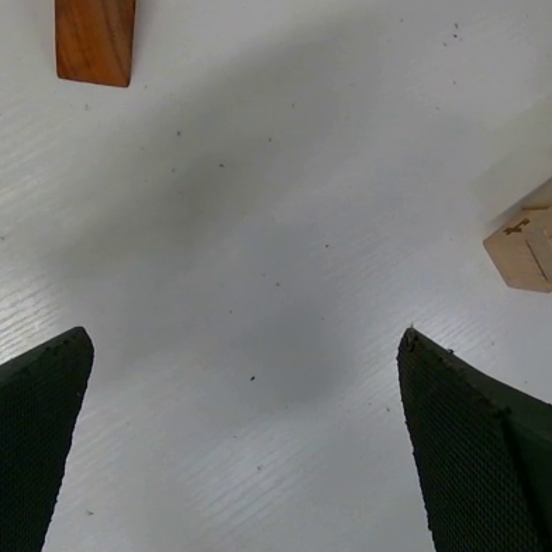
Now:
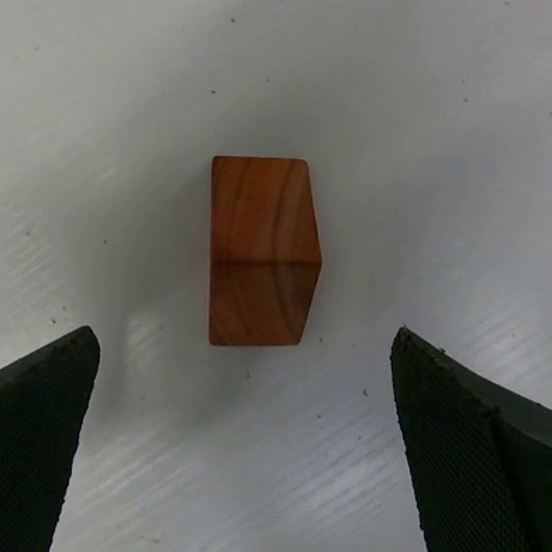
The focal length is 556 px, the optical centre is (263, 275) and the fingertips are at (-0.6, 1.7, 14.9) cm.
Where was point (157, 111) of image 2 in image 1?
out of view
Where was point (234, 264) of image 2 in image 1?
out of view
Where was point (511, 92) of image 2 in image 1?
out of view
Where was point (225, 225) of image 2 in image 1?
out of view
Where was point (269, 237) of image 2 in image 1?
out of view
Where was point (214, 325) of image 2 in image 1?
[60, 54]
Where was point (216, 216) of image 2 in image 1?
out of view
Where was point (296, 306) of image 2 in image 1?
[121, 34]
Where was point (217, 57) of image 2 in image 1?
out of view
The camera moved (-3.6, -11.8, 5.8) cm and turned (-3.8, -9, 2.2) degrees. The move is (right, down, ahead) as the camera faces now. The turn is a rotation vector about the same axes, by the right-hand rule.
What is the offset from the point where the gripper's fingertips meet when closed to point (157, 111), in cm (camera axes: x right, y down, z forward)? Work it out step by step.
Same point in image 1: out of view, so can't triangulate
Depth by eye: about 16.6 cm
Right of the camera = (x - centre x) * depth / focal length = (157 - 263) * 16.6 / 556 = -3.2 cm
Down from the camera = (y - centre y) * depth / focal length = (111 - 275) * 16.6 / 556 = -4.9 cm
From the fingertips = (right, down, depth) - fingertips = (-3.2, -4.9, 16.6) - (-0.6, 1.7, 14.9) = (-2.6, -6.6, 1.7) cm
Between the fingers? no
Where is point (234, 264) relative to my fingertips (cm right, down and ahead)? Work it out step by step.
Same point in image 1: out of view, so can't triangulate
Depth by eye: about 14.6 cm
Right of the camera = (x - centre x) * depth / focal length = (234 - 263) * 14.6 / 556 = -0.8 cm
Down from the camera = (y - centre y) * depth / focal length = (264 - 275) * 14.6 / 556 = -0.3 cm
From the fingertips = (right, down, depth) - fingertips = (-0.8, -0.3, 14.6) - (-0.6, 1.7, 14.9) = (-0.2, -2.0, -0.3) cm
Between the fingers? maybe
